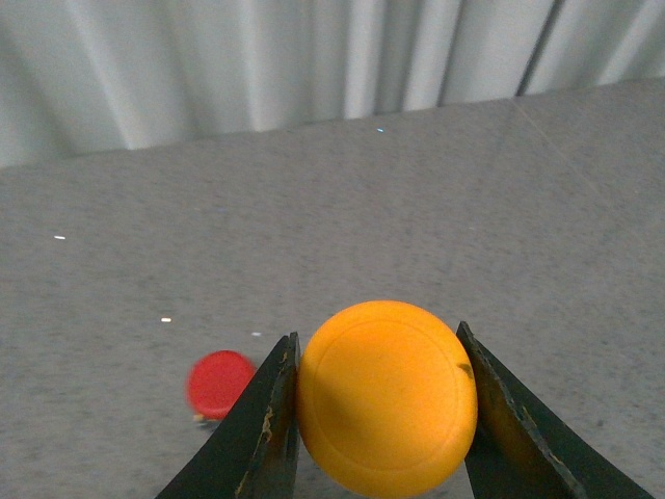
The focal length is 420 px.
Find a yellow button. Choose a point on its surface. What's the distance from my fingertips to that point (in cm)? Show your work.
Where the fingertips would meet: pixel (374, 331), depth ≈ 10.2 cm
Yellow button: pixel (389, 404), depth ≈ 8.1 cm
Forward = object depth − fingertip depth = 8.1 − 10.2 = -2.1 cm
Right of the fingertips ≈ 0.1 cm
Down from the fingertips ≈ 1.1 cm
Straight-line distance = √(forward² + right² + down²) = √((-2.1)² + 0.1² + 1.1²) = 2.4 cm
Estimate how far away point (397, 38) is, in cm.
47.0
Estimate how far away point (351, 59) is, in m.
0.456
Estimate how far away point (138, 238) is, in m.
0.391
